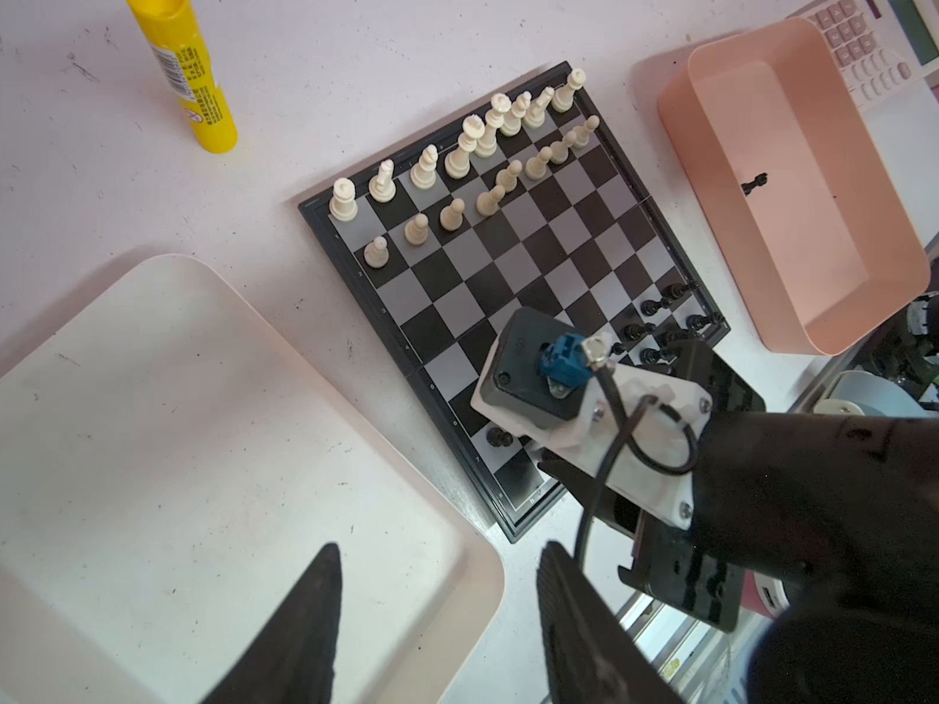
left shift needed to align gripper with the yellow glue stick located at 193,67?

yes

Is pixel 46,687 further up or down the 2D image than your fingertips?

In the 2D image, pixel 46,687 appears further down.

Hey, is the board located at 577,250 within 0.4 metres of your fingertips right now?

yes

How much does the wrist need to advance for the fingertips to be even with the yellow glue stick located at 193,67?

The yellow glue stick located at 193,67: 17.9 centimetres.

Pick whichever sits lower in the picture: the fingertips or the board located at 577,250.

In the picture, the fingertips appear lower than the board located at 577,250.

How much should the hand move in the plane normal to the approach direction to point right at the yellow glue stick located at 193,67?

Shift 12.1 centimetres to the left and 11.7 centimetres up.

